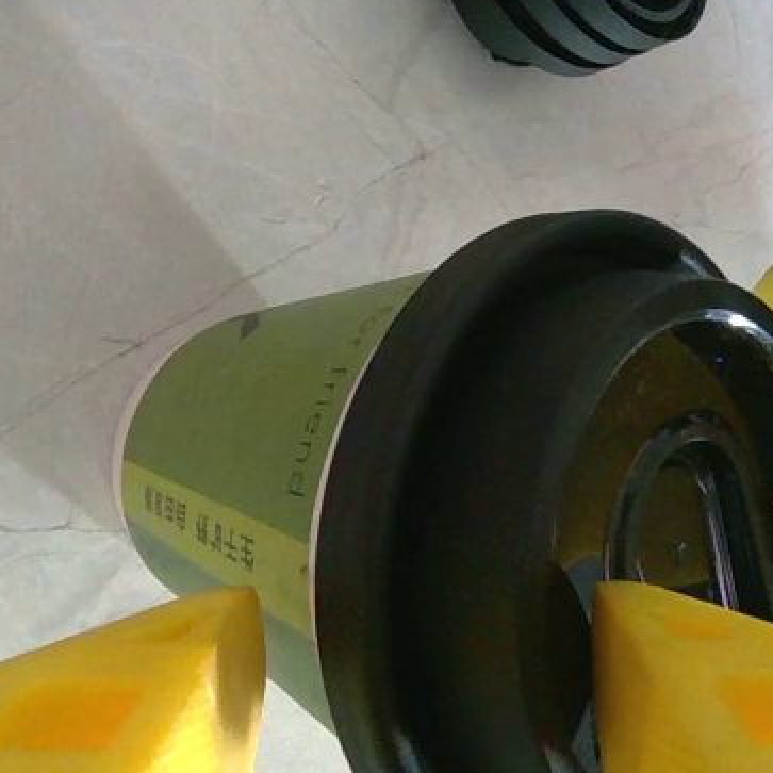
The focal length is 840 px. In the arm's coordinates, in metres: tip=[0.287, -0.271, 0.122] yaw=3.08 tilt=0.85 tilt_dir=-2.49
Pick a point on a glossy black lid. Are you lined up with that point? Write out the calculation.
Glossy black lid: at (469, 505)
Where the gripper would land, going straight down: (420, 632)
Error right in the image ≈ -0.002 m
Error up in the image ≈ 0.016 m
Image right, in the arm's axes = (cos(yaw), sin(yaw)) = (cos(3.08), sin(3.08)) = (-0.998, 0.062)
Image up, in the arm's axes = (-sin(yaw), cos(yaw)) = (-0.062, -0.998)
Move = error right × image right + error up × image up = -0.002 × (-0.998, 0.062) + 0.016 × (-0.062, -0.998) = (0.001, -0.016) m
Target = tip + move = (0.287, -0.271) + (0.001, -0.016) = (0.288, -0.287) m
Distance to move = √(0.001² + (-0.016)²) = 0.016 m
Lined up (within 0.02 m)? 0.016 < 0.02, so yes
